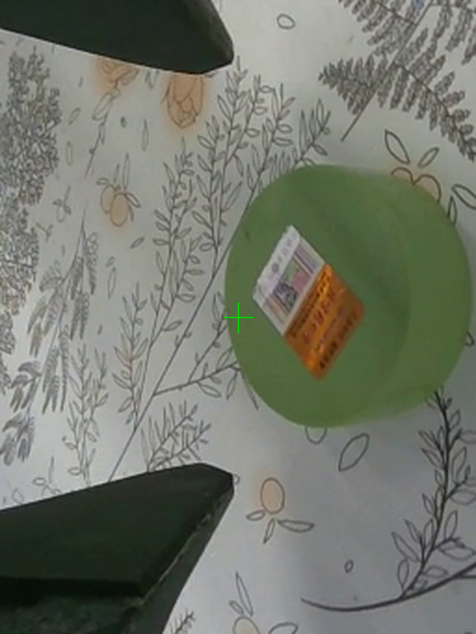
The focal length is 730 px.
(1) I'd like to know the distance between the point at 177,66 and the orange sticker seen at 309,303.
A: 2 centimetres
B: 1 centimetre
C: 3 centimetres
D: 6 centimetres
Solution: D
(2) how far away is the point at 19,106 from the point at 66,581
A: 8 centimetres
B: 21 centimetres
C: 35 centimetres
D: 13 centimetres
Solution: B
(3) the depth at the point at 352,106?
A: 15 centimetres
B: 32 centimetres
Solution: A
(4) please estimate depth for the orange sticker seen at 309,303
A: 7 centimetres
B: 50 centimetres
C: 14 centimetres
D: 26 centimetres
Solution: C
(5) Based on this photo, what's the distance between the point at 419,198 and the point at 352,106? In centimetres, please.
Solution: 3 centimetres
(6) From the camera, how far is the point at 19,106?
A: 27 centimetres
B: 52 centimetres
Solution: A
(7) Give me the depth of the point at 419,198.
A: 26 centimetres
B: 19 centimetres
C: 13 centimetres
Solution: C
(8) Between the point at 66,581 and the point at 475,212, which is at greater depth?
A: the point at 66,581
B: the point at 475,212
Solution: B
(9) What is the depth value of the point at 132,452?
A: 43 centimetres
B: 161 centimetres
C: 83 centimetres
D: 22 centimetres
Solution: D
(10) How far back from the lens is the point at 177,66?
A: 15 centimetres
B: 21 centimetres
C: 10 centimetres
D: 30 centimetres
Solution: A
